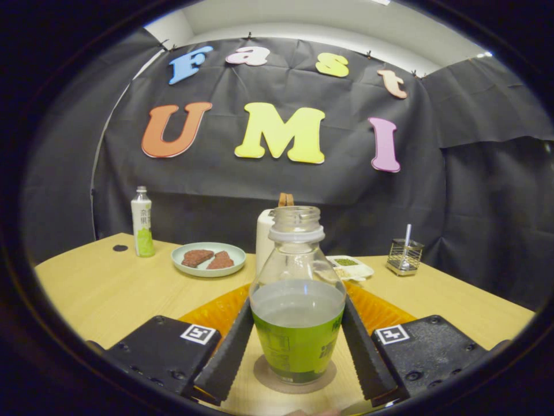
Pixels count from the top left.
From the viewpoint of this photo, the tall white-and-green bottle @ <142, 222> is 40.9 cm away.
The scene depth at the orange mat @ <214, 312> is 10.0 cm.
Along the camera's viewing axis, the juice bottle @ <298, 323> is 8.5 cm out.
The distance between the lens and the small white tray @ <351, 266> is 44.8 cm.
Point <389, 269> sits 44.1 cm from the camera.
In this image, the depth of the pale green plate @ <208, 259> is roughly 47.5 cm.
The difference in camera distance, point <179, 117> minus point <209, 326>, is 53.7 cm.
Measured point to point, the pale green plate @ <208, 259> and the juice bottle @ <298, 323> are 44.8 cm apart.
